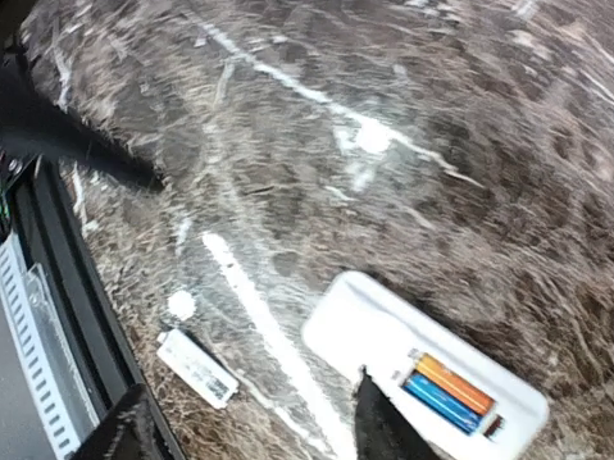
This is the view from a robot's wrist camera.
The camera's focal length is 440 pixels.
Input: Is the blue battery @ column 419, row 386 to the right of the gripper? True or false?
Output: true
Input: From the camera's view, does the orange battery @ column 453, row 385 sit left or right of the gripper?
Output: right
